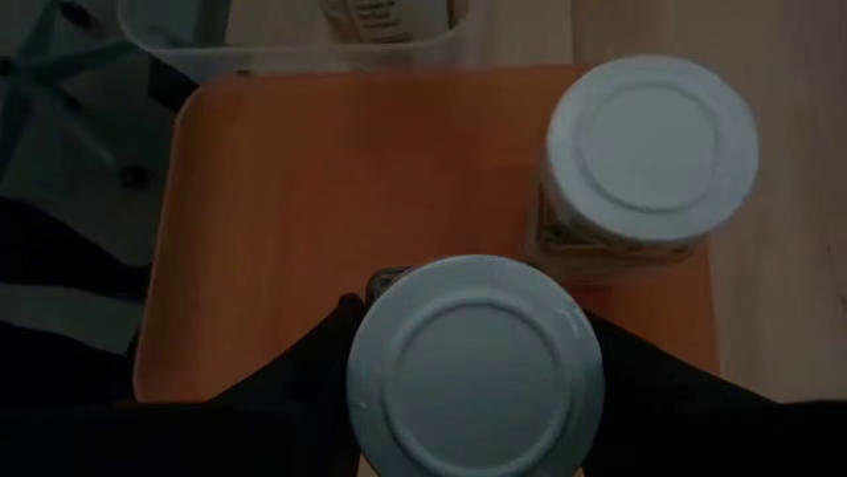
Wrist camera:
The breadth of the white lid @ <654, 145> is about 4.5 cm.
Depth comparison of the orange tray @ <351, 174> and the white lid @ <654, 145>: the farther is the orange tray.
